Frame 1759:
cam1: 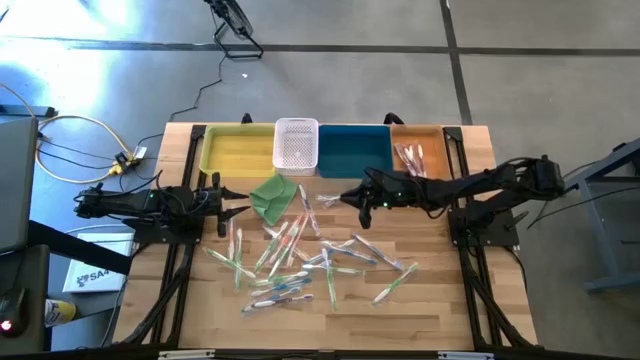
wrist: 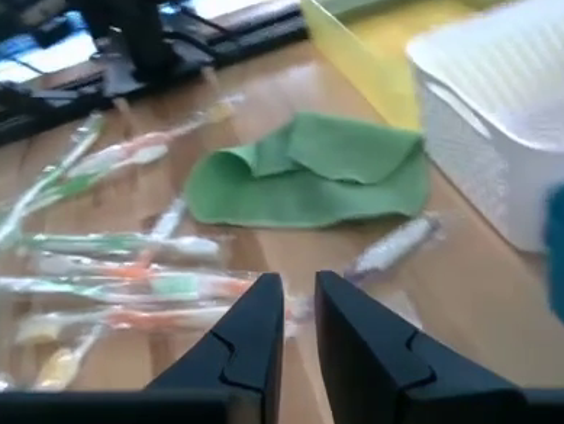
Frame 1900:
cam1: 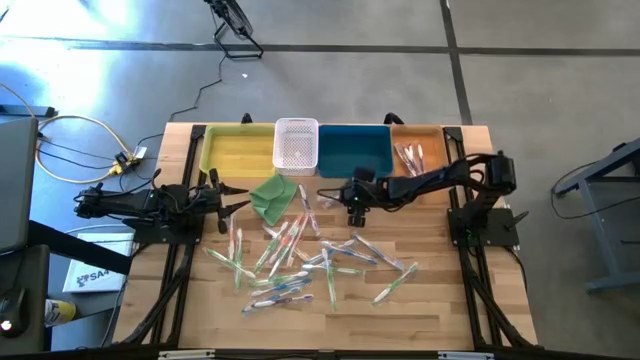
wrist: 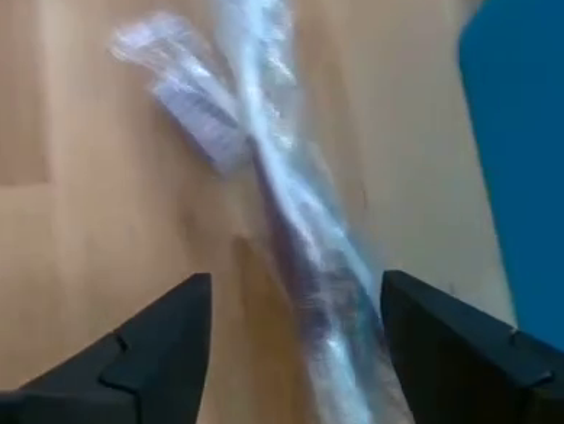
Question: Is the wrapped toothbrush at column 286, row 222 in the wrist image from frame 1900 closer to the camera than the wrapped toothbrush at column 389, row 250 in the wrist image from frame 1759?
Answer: Yes

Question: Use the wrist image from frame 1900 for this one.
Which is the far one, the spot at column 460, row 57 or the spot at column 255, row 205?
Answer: The spot at column 460, row 57

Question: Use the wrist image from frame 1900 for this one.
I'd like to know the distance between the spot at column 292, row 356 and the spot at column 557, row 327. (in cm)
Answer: 7.6cm

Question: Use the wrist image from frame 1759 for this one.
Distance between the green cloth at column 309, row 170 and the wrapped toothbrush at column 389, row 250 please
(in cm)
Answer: 9.9cm

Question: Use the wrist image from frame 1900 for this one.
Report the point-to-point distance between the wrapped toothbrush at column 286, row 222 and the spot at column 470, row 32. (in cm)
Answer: 9.1cm

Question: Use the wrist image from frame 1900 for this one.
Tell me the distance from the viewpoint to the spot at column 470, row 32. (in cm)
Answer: 15.7cm

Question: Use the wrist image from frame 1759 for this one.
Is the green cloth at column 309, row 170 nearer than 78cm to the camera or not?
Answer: Yes

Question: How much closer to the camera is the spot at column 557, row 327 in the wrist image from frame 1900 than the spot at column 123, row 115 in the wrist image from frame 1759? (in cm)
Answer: 37.7cm

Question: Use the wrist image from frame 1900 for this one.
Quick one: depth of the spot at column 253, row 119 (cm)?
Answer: 12.8cm

